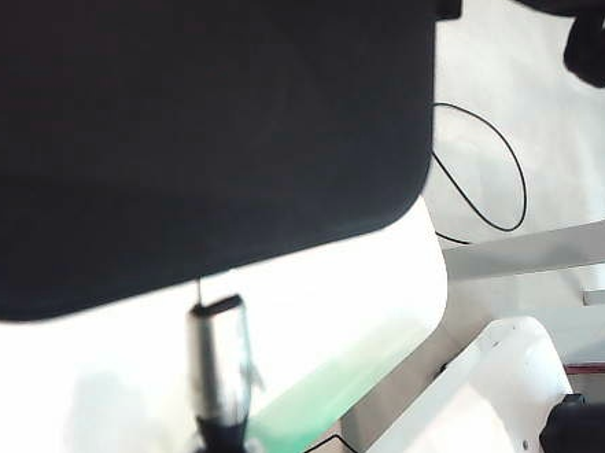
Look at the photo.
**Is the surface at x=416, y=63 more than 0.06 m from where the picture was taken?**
yes

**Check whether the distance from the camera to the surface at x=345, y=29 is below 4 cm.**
no

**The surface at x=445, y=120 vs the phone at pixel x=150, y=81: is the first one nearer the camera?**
no

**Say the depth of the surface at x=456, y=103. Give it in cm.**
about 184.1 cm

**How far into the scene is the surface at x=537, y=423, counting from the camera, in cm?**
about 38.8 cm

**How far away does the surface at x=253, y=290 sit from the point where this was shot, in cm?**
about 34.6 cm

